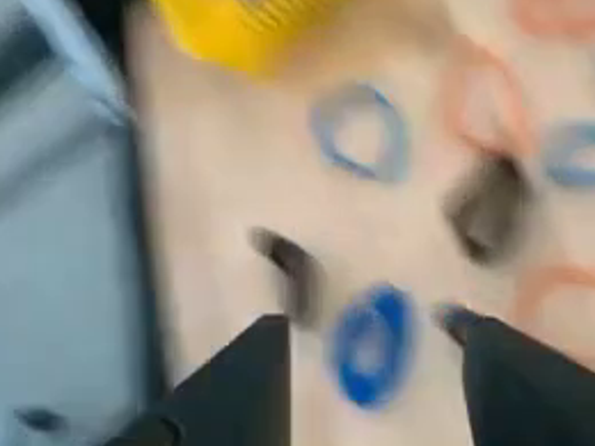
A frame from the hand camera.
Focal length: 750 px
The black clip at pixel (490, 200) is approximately 45 mm in width.
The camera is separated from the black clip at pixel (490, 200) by 369 mm.
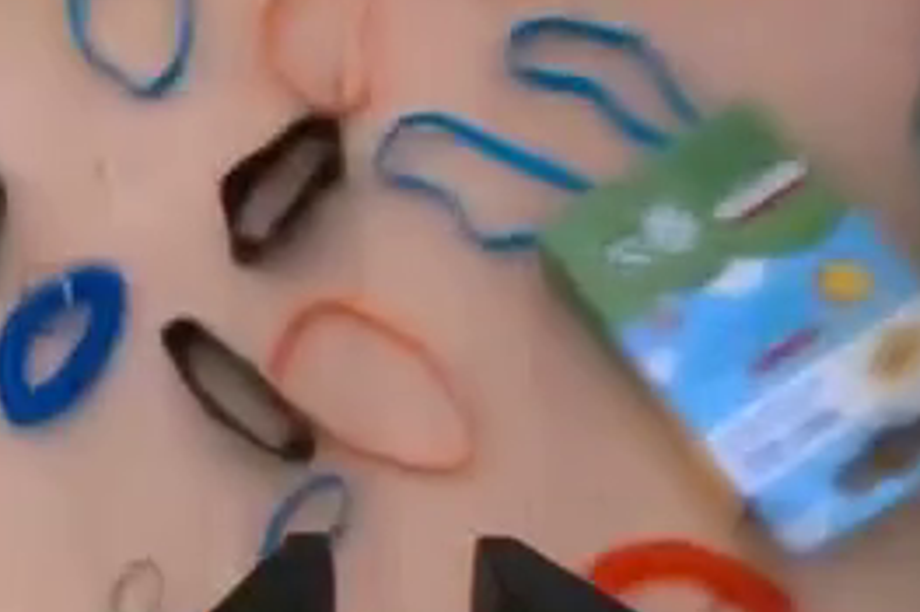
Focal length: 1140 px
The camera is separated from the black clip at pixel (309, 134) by 377 mm.
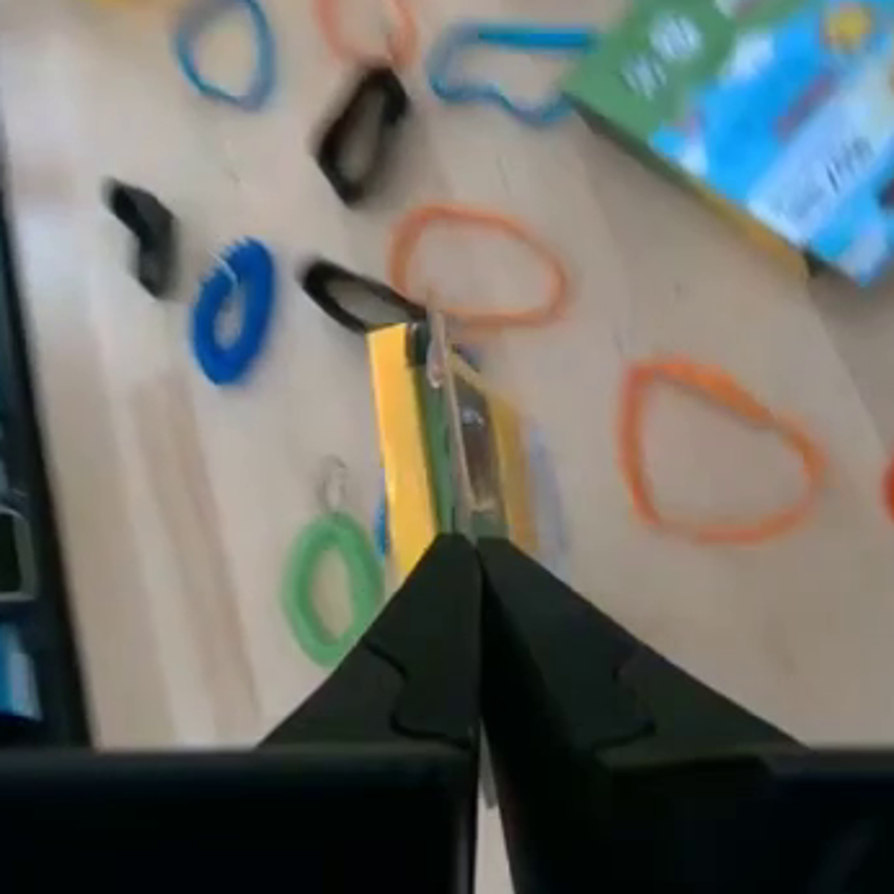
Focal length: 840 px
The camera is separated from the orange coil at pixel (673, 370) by 269 mm.
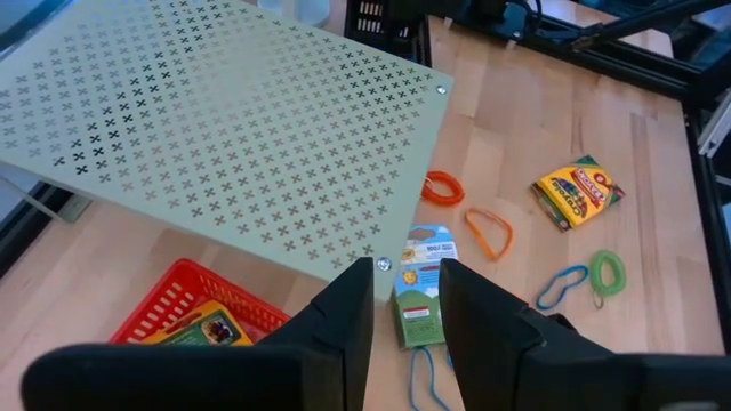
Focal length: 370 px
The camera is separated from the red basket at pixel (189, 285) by 321 mm.
